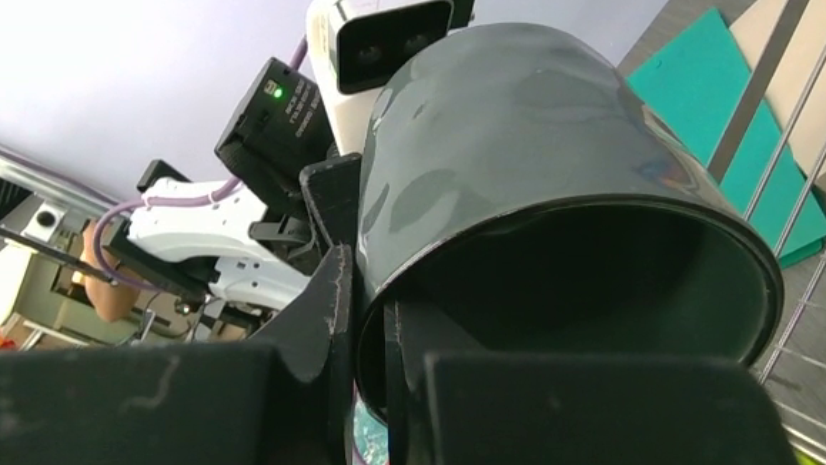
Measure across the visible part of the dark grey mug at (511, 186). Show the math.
True size ≈ 7.6 cm
Edge pixels: (361, 178), (724, 198)
Apparent size = √((724 - 361)² + (198 - 178)²) = 364 px
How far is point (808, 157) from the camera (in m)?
0.391
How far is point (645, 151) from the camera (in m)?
0.103
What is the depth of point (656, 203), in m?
0.093
